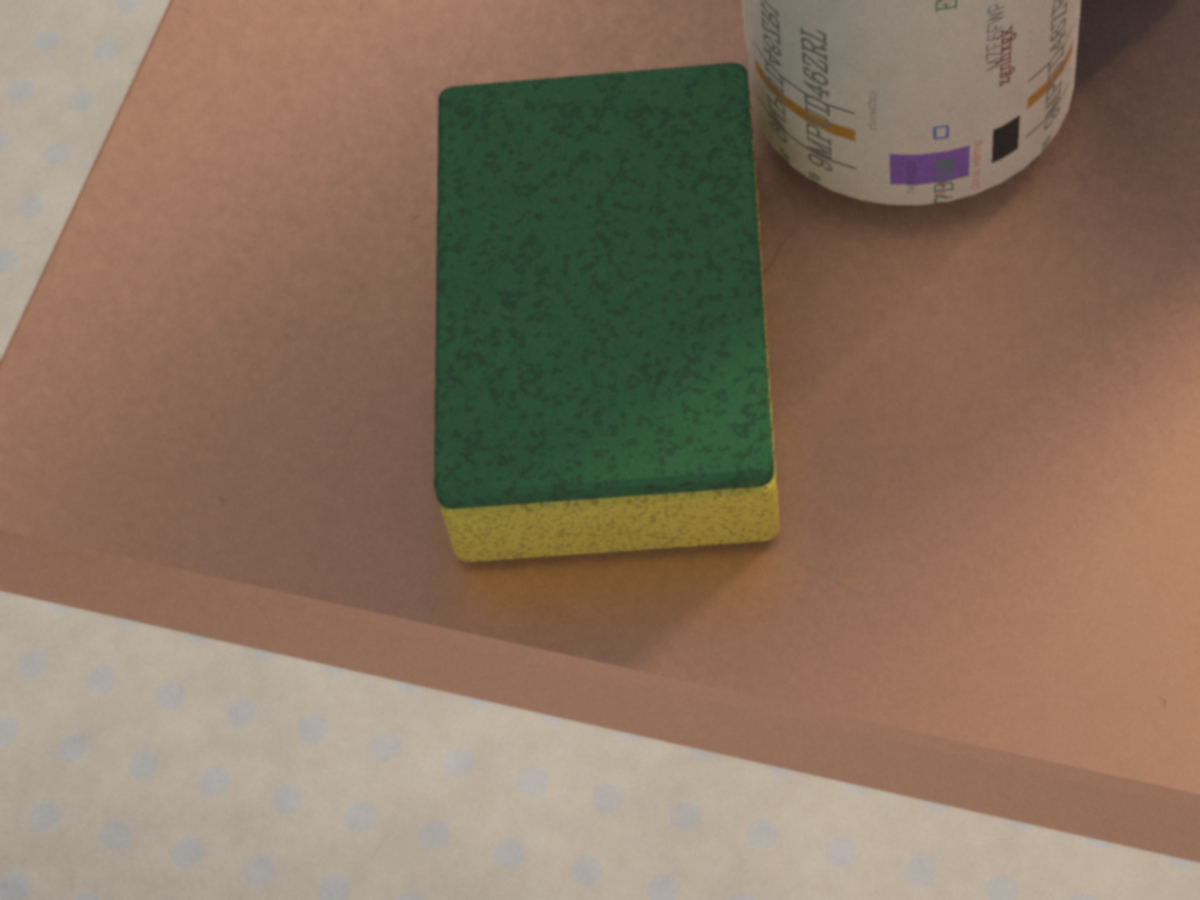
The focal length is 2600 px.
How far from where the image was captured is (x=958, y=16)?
50.6cm

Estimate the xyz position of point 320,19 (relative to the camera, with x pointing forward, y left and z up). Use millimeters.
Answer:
(610, 66, 101)

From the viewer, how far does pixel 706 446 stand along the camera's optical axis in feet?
1.660

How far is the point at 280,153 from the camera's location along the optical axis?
59.1 centimetres

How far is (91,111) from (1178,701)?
1347 millimetres

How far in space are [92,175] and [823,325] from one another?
0.565ft

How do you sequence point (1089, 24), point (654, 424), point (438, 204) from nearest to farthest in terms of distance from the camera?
point (654, 424) → point (438, 204) → point (1089, 24)

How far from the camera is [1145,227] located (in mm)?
556

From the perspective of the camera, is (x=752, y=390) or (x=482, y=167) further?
(x=482, y=167)

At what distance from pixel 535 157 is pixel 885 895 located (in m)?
0.922

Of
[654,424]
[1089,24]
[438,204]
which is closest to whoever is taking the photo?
[654,424]

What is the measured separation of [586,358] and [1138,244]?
12.5cm

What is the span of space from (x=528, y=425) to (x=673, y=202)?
6.0cm

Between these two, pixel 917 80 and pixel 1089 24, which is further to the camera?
pixel 1089 24

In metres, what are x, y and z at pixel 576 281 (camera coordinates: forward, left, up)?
(0.529, 0.005, 0.034)

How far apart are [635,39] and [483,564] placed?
139mm

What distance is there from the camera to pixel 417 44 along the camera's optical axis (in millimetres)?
603

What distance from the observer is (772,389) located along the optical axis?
545mm

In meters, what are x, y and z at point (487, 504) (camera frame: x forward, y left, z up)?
(0.509, 0.022, -0.011)

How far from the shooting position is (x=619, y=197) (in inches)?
21.21

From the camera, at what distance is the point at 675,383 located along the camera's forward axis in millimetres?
514

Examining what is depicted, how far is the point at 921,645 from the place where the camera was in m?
0.511
